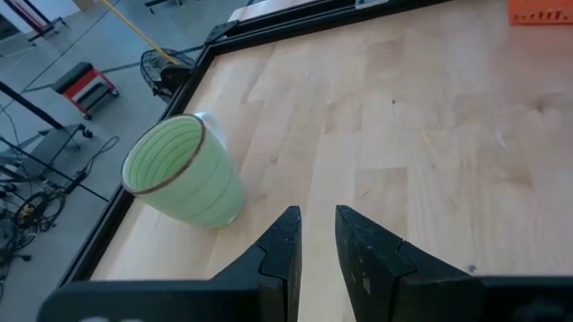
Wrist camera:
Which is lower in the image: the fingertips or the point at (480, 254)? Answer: The point at (480, 254)
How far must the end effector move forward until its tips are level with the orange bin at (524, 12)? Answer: 26.1 centimetres
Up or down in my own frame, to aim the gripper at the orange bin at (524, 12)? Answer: Up
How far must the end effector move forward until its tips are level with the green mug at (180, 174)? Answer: 11.4 centimetres
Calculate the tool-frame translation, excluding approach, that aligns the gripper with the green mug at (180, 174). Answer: 9.6 centimetres left and 3.0 centimetres down
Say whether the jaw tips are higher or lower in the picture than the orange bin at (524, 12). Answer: Lower
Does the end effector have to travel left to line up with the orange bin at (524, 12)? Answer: No
